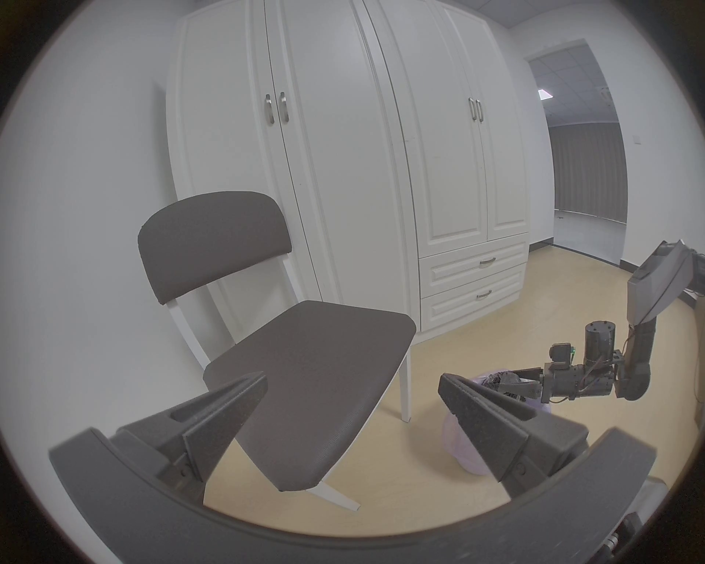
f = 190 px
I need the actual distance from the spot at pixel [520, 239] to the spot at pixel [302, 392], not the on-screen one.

122.1 cm

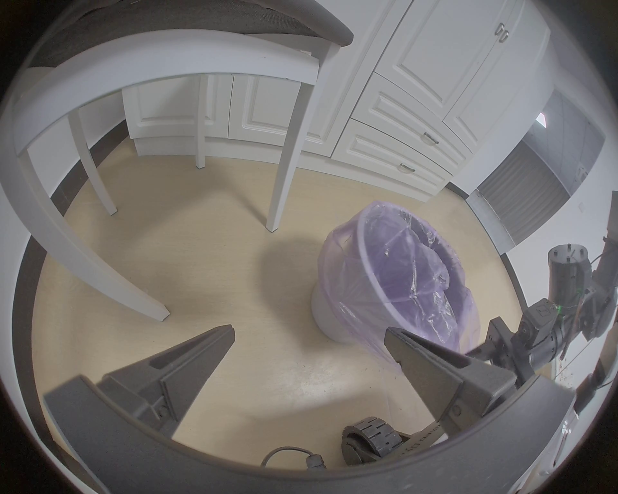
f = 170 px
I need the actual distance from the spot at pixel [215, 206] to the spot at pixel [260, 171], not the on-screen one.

24.0 cm

